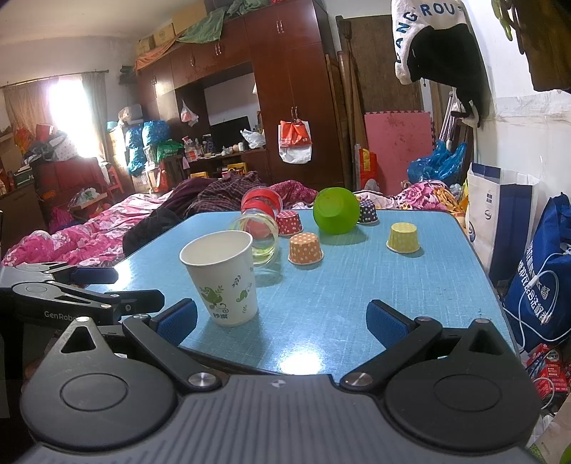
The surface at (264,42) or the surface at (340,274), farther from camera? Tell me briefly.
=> Probably the surface at (264,42).
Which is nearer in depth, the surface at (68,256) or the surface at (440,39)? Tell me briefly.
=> The surface at (440,39), I think.
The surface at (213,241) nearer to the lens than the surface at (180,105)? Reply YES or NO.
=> YES
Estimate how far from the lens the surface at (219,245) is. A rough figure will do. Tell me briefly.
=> Estimated at 27 centimetres.
